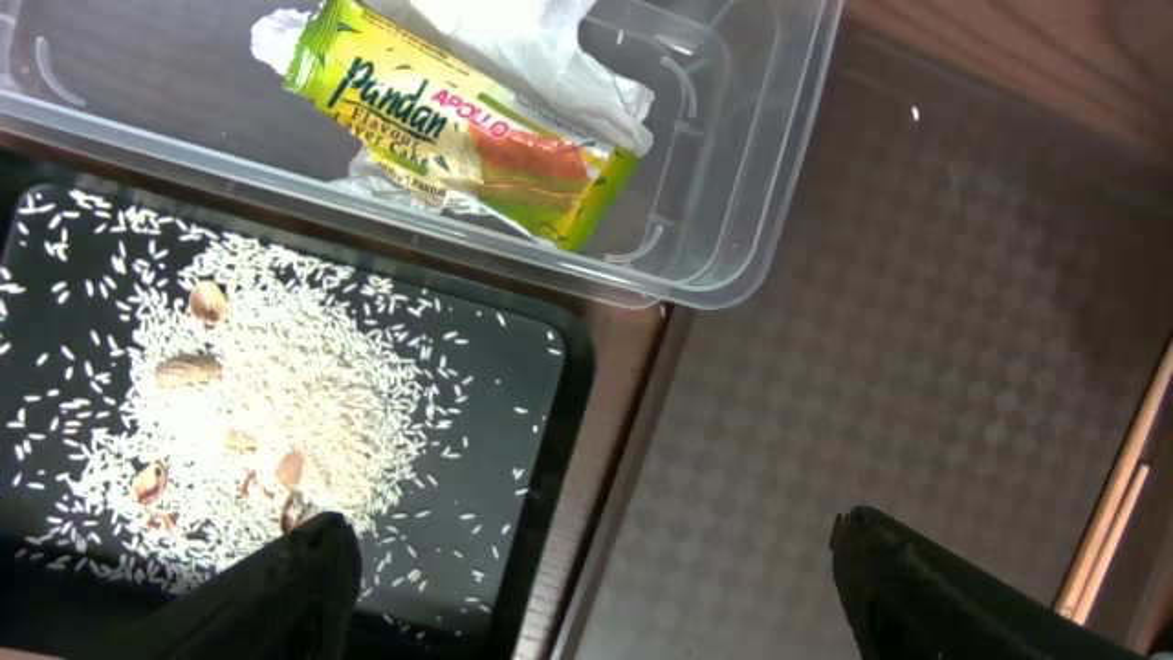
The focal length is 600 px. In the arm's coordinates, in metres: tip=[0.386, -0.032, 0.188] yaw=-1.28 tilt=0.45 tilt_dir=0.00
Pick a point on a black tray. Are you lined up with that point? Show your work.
Black tray: pixel (532, 376)
Where the gripper would land: (531, 390)
Gap right in the image ≈ 0.000 m
Gap up in the image ≈ 0.006 m
Image right, in the arm's axes = (cos(yaw), sin(yaw)) = (cos(-1.28), sin(-1.28)) = (0.287, -0.958)
Image up, in the arm's axes = (-sin(yaw), cos(yaw)) = (0.958, 0.287)
Move = gap right × image right + gap up × image up = 0.000 × (0.287, -0.958) + 0.006 × (0.958, 0.287) = (0.006, 0.002) m
Goal = tip + move = (0.386, -0.032) + (0.006, 0.002) = (0.392, -0.030) m
Distance to move = √(0.006² + 0.002²) = 0.006 m
Lined up (within 0.02 m)? 0.006 < 0.02, so yes
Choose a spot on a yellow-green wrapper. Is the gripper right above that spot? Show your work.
Yellow-green wrapper: pixel (459, 138)
Where the gripper would land: (531, 390)
Gap right in the image ≈ -0.033 m
Gap up in the image ≈ 0.109 m
Image right, in the arm's axes = (cos(yaw), sin(yaw)) = (cos(-1.28), sin(-1.28)) = (0.287, -0.958)
Image up, in the arm's axes = (-sin(yaw), cos(yaw)) = (0.958, 0.287)
Move = gap right × image right + gap up × image up = -0.033 × (0.287, -0.958) + 0.109 × (0.958, 0.287) = (0.095, 0.063) m
Goal = tip + move = (0.386, -0.032) + (0.095, 0.063) = (0.481, 0.031) m
Distance to move = √(0.095² + 0.063²) = 0.114 m
Lined up (within 0.02 m)? 0.114 ≥ 0.02, so no
